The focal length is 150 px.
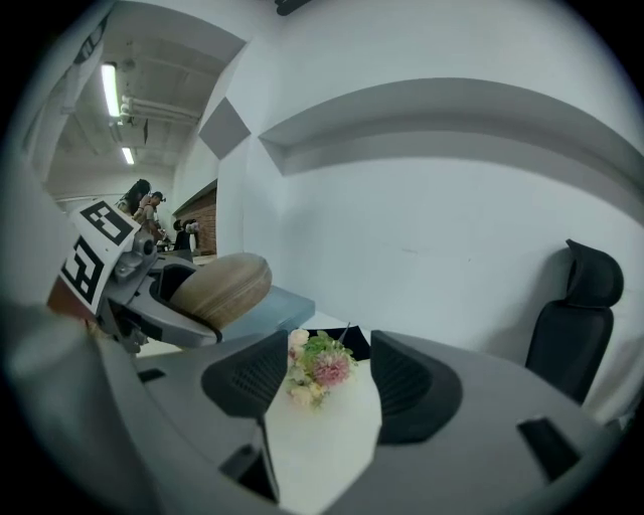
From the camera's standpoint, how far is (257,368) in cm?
6.2

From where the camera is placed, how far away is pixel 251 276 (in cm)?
15.0

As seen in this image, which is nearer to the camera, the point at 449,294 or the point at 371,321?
the point at 449,294

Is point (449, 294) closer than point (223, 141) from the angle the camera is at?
Yes

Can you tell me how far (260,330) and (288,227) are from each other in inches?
18.74

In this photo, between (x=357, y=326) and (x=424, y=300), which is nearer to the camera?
(x=424, y=300)

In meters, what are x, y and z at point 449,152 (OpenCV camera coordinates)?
(0.370, -0.306, 0.326)

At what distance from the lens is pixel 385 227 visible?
1.536 ft

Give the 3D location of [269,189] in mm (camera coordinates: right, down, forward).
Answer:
(-263, -303, 652)

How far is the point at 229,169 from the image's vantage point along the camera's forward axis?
2.122 ft

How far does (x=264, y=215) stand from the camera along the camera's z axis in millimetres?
655

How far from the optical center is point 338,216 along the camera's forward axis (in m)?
0.56

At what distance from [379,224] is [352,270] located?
0.19m

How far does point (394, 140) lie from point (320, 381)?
26.88 inches

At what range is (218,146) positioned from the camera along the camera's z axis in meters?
0.64

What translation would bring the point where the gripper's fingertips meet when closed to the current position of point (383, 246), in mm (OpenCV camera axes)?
(198, -77, 371)

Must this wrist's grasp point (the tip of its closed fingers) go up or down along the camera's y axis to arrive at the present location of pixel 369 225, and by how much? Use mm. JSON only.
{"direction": "up", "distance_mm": 150}

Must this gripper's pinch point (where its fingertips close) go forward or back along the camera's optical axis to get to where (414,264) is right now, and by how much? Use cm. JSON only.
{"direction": "forward", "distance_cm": 32.4}

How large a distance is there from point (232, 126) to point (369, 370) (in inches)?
40.99

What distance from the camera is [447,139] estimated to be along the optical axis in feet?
1.05

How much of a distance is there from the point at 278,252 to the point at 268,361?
0.71 meters

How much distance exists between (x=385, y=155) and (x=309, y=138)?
1.185 ft

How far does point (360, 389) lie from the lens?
0.27 metres

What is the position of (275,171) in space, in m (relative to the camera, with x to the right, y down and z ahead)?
(-0.243, -0.400, 0.657)

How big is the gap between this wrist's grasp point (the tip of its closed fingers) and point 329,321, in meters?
0.51

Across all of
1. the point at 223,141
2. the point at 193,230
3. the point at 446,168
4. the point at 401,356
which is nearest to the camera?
the point at 401,356

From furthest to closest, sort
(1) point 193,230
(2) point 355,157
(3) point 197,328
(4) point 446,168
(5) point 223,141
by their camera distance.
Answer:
(1) point 193,230 > (5) point 223,141 > (2) point 355,157 > (4) point 446,168 > (3) point 197,328
